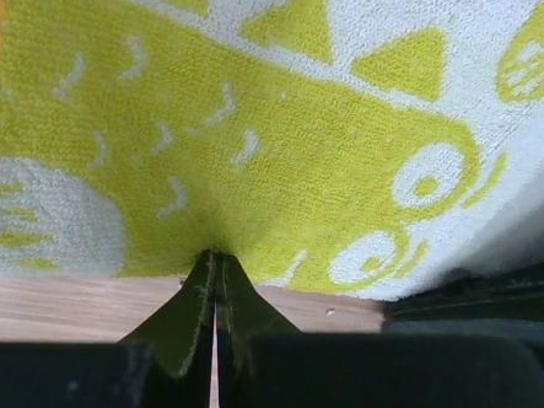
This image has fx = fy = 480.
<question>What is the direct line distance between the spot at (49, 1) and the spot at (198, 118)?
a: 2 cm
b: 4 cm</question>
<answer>b</answer>
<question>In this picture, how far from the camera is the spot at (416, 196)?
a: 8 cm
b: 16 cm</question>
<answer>b</answer>
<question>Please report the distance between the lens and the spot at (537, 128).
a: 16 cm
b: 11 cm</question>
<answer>a</answer>
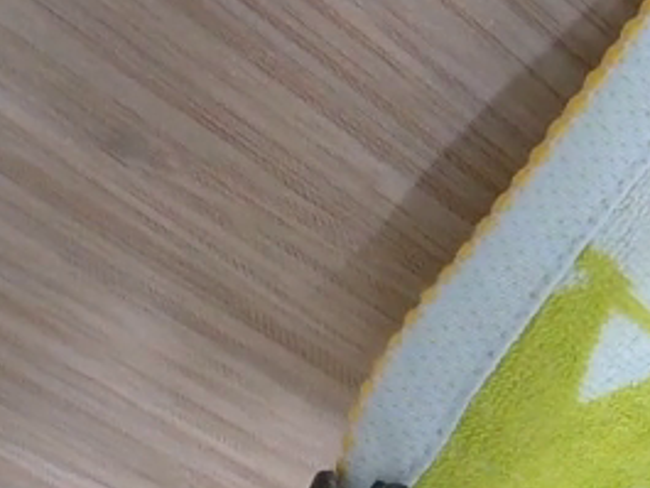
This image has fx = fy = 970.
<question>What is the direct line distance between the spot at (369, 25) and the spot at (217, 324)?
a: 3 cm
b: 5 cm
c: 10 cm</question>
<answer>b</answer>
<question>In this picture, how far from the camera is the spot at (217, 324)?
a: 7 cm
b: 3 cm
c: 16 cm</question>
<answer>c</answer>
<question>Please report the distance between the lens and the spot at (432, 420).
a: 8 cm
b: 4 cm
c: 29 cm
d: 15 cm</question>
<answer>d</answer>
